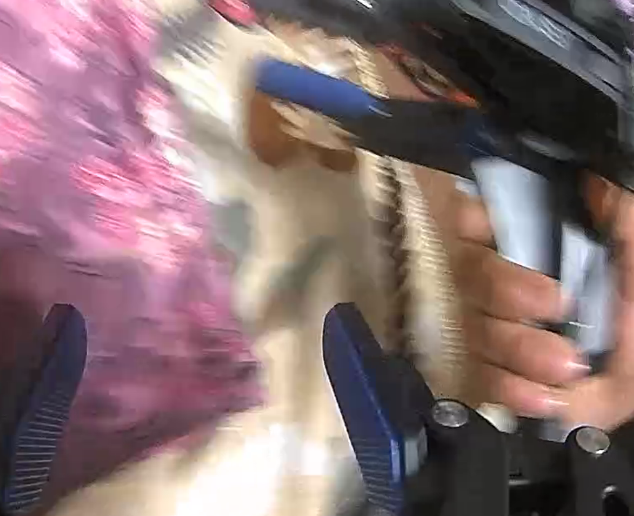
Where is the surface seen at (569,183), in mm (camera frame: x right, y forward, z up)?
(92, 167, 22)

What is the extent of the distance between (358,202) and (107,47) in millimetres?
197

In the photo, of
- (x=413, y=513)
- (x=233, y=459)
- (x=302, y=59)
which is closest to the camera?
(x=413, y=513)

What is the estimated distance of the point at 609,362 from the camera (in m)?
0.166

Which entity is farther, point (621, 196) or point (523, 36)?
point (621, 196)

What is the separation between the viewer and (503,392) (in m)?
0.165

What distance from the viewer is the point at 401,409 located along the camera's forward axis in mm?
88

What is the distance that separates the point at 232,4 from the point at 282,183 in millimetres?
206

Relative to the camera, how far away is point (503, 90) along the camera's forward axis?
0.506ft

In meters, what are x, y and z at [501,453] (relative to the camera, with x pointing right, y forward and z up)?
(0.031, 0.075, -0.032)

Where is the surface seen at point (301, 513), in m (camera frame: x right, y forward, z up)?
(-0.002, 0.252, -0.137)

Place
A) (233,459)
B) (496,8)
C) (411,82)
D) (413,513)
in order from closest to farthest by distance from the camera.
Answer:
(413,513)
(496,8)
(233,459)
(411,82)

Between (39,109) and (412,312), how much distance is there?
10.92 inches

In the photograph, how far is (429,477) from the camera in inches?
2.99

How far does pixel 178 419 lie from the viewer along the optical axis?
7.87 inches

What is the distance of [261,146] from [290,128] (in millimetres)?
23

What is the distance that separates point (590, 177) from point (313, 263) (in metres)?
0.169

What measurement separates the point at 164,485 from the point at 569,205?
19.7cm

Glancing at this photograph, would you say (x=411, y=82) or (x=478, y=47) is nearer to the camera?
(x=478, y=47)

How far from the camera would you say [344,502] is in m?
0.283

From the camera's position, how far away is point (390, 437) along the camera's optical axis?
0.082 m

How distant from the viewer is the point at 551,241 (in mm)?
164

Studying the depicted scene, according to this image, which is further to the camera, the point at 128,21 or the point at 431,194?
the point at 431,194
